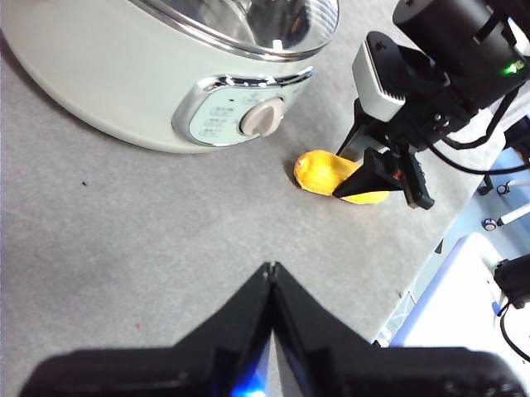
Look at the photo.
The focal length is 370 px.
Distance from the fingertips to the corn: 10.5 inches.
